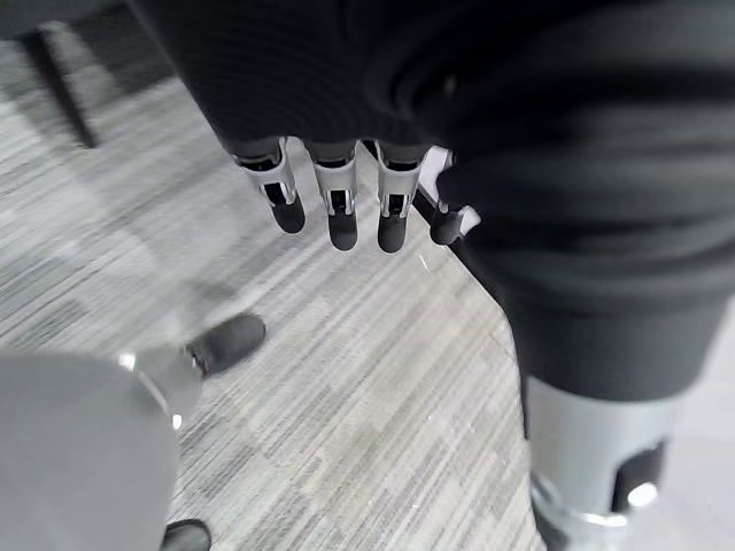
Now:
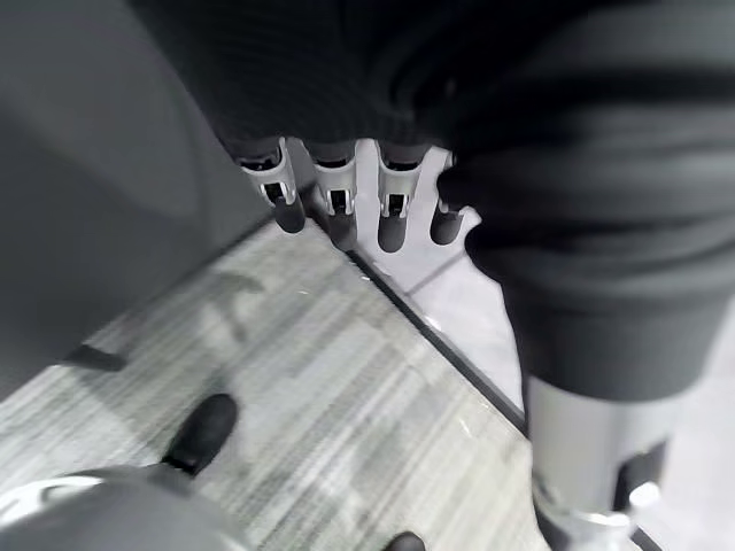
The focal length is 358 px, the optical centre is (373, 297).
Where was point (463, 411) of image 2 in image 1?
[414, 251]
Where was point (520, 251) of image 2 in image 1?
on the gripper
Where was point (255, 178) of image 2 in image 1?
on the gripper
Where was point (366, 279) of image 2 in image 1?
hidden
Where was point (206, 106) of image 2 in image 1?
on the gripper
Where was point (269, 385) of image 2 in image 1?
[228, 196]
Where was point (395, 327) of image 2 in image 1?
hidden
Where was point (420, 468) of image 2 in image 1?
[373, 290]
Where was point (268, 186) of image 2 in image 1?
on the gripper
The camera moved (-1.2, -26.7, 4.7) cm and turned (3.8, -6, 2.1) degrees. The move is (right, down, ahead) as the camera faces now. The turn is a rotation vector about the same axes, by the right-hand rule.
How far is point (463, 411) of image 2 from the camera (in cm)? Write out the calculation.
Match in image 1: (414, 251)
Lens distortion: small
Corrected for the turn = (414, 251) rotated by (-3.8, 6, -2.1) degrees = (451, 272)
Disparity in y = 272 - 411 = -139 px
Pixels from centre = 272 - 297 = -25 px
Depth = (focal length * move down - pixels from centre * move ahead) / disparity = (358 * (-26.7) - (-25) * 4.7) / (-139) = (-9558.6 - (-117.5)) / (-139) = -9441.1 / (-139) = 67.9 cm
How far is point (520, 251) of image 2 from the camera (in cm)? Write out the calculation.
Match in image 1: it moves with the camera, so can't triangulate
Depth by eye: about 6.6 cm
